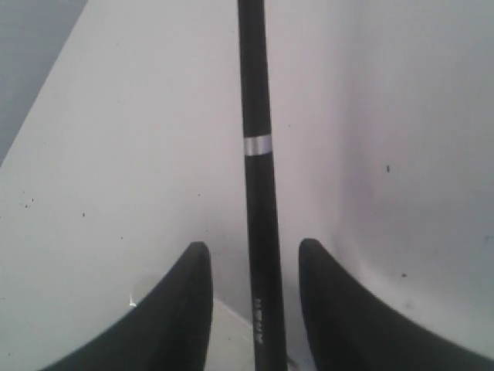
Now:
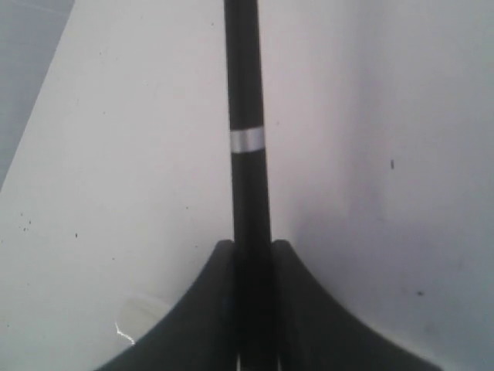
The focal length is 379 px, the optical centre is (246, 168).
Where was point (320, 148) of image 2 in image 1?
[326, 150]
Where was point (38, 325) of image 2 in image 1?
[40, 299]
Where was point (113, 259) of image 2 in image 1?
[122, 239]
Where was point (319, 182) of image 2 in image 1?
[324, 179]
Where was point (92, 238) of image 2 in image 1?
[100, 219]
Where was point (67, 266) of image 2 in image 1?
[73, 244]
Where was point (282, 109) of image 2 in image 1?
[293, 114]
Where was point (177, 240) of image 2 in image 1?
[188, 224]
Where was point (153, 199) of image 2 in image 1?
[165, 185]
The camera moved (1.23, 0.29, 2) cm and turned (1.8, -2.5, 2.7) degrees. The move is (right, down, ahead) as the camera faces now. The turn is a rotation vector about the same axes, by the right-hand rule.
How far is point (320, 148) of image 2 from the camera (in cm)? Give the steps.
Match in image 1: (326, 150)
Lens distortion: small
Corrected for the turn = (326, 150) rotated by (-1.8, 2.5, -2.7) degrees = (343, 158)
Disparity in x = 343 - 320 = 23 px
Pixels from centre = 343 - 246 = 97 px
Depth = (focal length * move right - pixels from centre * move ahead) / disparity = (379 * 1.23 - 97 * 2) / 23 = (466.17 - 194) / 23 = 272.17 / 23 = 11.8 cm
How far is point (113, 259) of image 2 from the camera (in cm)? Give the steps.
Match in image 1: (122, 239)
Lens distortion: small
Corrected for the turn = (122, 239) rotated by (-1.8, 2.5, -2.7) degrees = (143, 256)
Disparity in x = 143 - 113 = 30 px
Pixels from centre = 143 - 246 = -103 px
Depth = (focal length * move right - pixels from centre * move ahead) / disparity = (379 * 1.23 - (-103) * 2) / 30 = (466.17 - (-206)) / 30 = 672.17 / 30 = 22.4 cm
